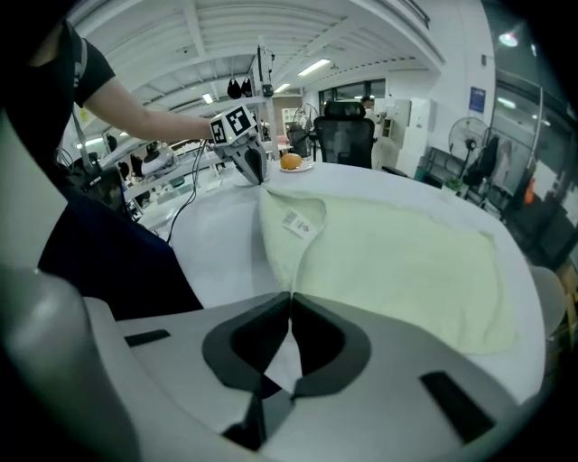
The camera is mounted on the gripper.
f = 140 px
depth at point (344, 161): 1051 millimeters
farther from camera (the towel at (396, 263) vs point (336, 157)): point (336, 157)
